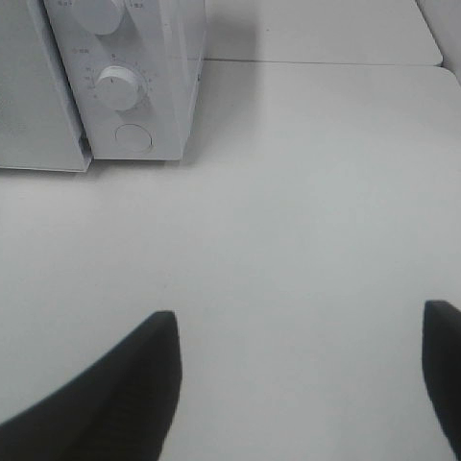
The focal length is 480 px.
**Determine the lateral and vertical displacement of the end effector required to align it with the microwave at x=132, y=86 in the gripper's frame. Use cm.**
13.7 left, 2.4 up

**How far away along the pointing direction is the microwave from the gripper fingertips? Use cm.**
34.2

